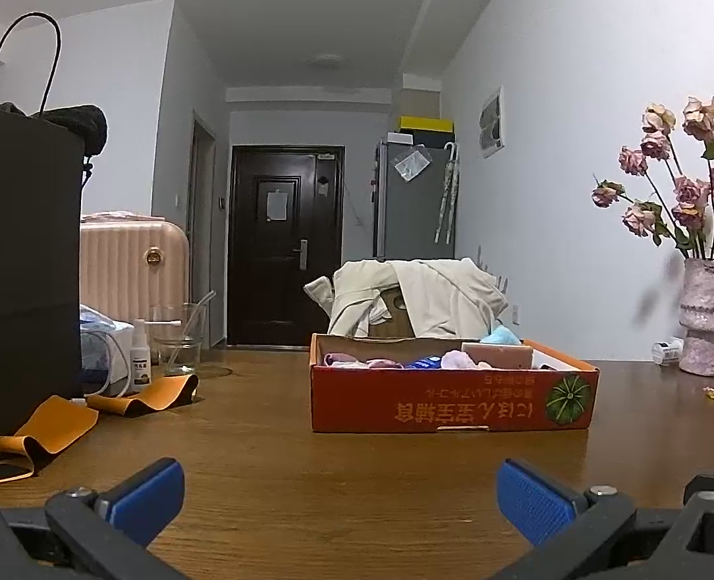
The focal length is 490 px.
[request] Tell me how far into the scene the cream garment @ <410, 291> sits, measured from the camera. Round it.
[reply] 1.5 meters
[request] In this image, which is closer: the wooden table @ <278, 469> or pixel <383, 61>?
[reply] the wooden table @ <278, 469>
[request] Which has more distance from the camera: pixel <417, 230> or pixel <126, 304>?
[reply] pixel <417, 230>
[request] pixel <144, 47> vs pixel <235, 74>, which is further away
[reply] pixel <235, 74>
